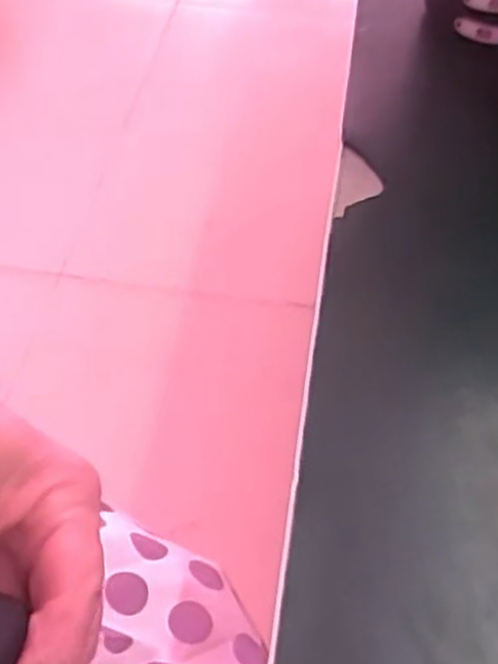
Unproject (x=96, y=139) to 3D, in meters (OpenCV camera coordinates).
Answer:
(-0.302, -0.382, 1.545)

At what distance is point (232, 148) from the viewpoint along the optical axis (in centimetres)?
153.4

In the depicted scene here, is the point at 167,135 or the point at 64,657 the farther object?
the point at 167,135

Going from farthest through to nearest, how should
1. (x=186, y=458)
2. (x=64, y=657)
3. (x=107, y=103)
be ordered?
(x=107, y=103) → (x=186, y=458) → (x=64, y=657)

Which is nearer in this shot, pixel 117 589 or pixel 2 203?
pixel 117 589

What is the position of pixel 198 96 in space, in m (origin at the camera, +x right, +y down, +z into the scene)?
(-0.102, -0.479, 1.575)

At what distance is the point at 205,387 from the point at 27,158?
67.3cm

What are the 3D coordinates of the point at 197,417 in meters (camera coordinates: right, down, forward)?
(-0.071, 0.119, 1.102)

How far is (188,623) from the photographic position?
38.7 centimetres

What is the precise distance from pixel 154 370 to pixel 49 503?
0.905 metres

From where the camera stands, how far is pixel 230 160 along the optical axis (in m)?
1.525

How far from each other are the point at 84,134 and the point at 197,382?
0.680 meters

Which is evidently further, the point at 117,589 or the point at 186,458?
the point at 186,458

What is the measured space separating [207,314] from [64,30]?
34.99 inches

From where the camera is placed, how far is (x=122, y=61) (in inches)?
64.35

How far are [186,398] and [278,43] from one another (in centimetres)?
82.8

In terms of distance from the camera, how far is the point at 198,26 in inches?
63.40

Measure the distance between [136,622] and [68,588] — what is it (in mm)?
172

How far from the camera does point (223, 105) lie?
156.2 cm

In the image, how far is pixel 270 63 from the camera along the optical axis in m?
1.559

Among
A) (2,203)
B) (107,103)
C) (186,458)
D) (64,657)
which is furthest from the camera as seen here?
(107,103)

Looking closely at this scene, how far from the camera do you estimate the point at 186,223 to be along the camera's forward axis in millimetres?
1459

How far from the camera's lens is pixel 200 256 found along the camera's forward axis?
142.4cm
